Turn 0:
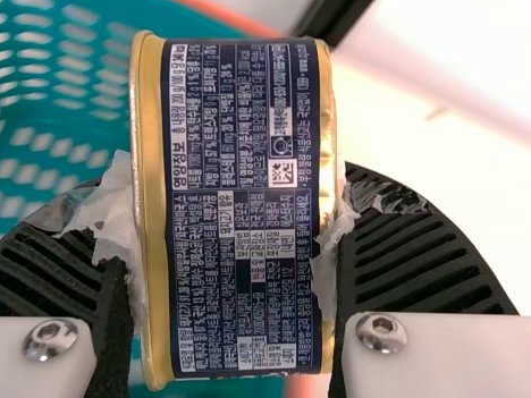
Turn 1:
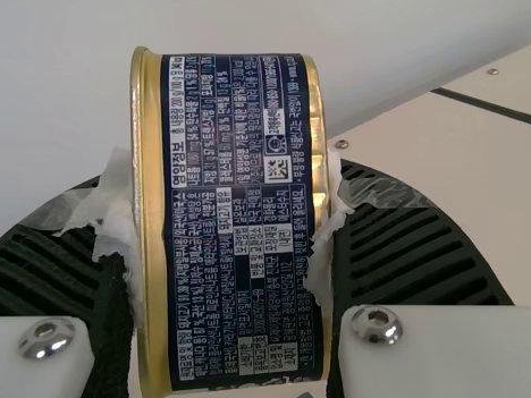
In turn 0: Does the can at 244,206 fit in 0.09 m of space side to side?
Yep.
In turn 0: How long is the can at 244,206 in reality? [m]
0.079 m.
